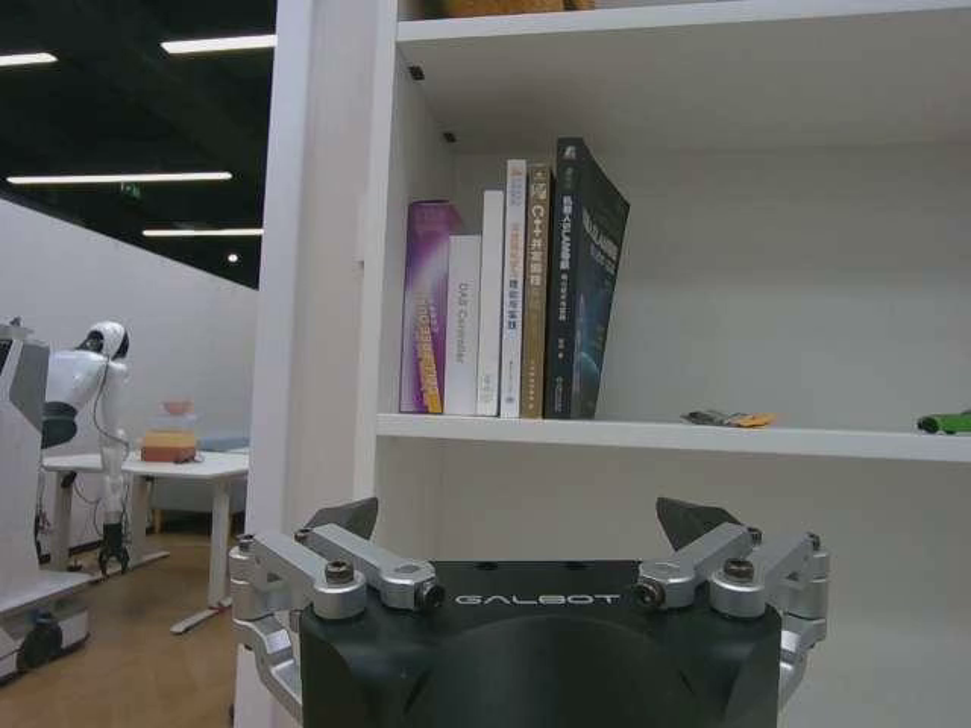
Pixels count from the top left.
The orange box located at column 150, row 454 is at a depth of 2996 millimetres.
